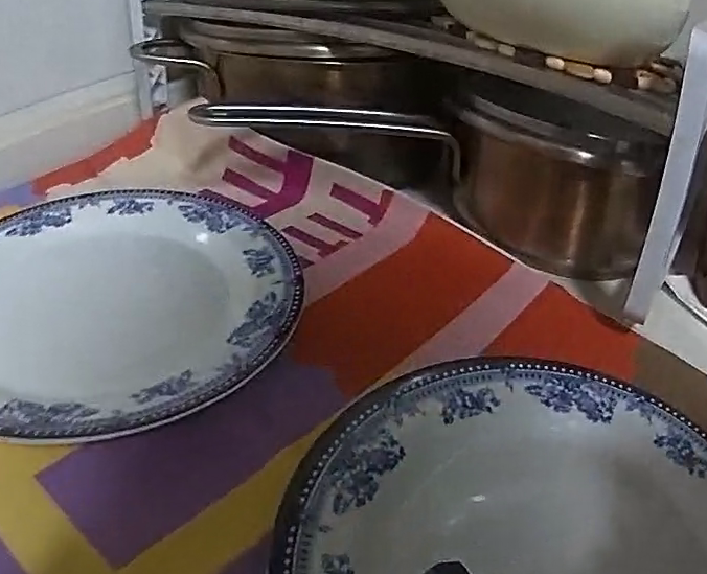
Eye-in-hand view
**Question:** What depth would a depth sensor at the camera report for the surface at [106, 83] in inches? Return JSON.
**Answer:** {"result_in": 18.6}

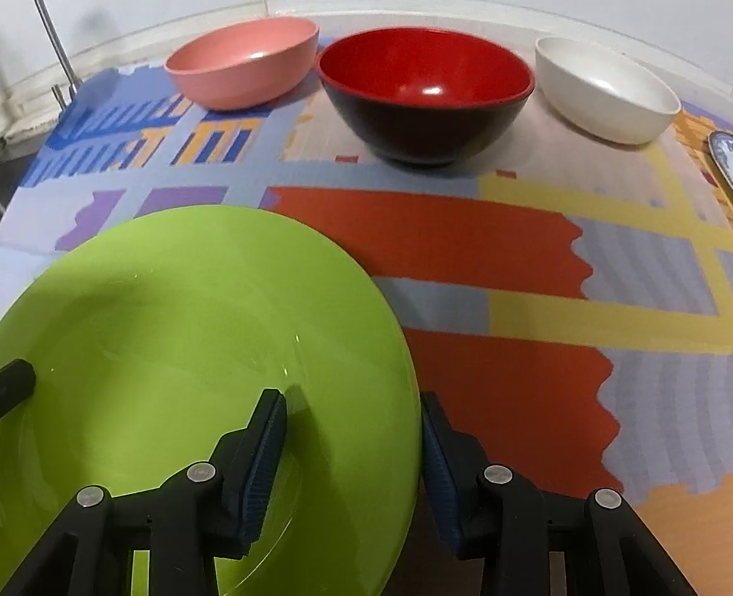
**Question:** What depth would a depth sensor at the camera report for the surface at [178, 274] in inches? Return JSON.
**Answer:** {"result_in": 6.2}

